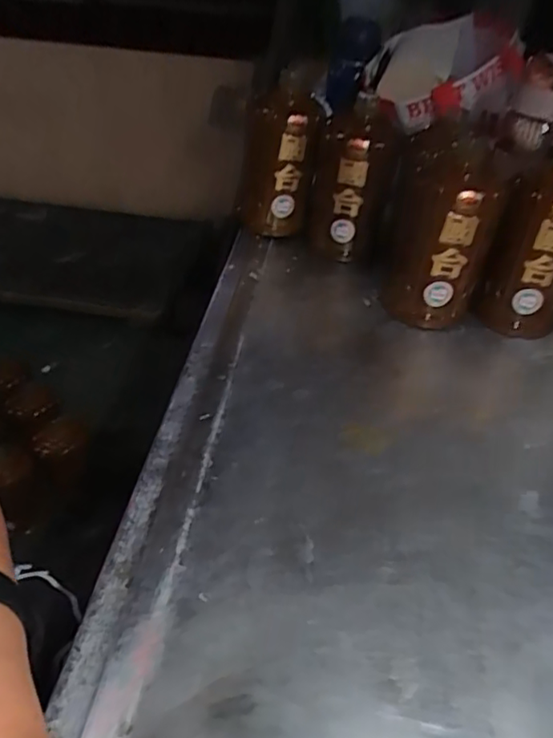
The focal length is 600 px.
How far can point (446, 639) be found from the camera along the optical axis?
1.199 feet

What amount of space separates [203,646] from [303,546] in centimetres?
9.3

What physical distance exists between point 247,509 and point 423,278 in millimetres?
312

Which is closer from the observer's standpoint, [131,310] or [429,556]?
[429,556]

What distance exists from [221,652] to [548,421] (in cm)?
35.2

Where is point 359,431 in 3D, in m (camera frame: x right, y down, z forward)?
(0.069, 0.051, 0.499)

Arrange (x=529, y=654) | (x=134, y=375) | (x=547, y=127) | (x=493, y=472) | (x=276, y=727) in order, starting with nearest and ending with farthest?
(x=276, y=727) < (x=529, y=654) < (x=493, y=472) < (x=547, y=127) < (x=134, y=375)

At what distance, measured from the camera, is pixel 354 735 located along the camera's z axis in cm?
31.9

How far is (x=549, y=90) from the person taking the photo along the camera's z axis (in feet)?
1.970

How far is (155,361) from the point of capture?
1636 mm

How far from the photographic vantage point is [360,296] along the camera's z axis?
2.202 feet

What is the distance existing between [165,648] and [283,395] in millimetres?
237

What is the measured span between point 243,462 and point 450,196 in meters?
0.317

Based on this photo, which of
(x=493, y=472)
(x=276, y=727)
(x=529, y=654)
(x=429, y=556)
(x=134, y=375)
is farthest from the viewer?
(x=134, y=375)

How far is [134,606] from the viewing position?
360 mm

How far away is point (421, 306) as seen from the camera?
627 millimetres

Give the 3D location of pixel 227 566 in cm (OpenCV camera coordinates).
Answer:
(-3.2, 12.8, 39.0)

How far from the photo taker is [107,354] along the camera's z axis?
65.45 inches

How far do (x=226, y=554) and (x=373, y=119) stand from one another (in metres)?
0.474

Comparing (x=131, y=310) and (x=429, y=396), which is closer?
(x=429, y=396)

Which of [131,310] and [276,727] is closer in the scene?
[276,727]

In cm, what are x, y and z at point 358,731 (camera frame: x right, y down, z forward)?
(4.4, 19.3, 32.1)

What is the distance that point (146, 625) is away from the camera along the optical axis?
0.353m
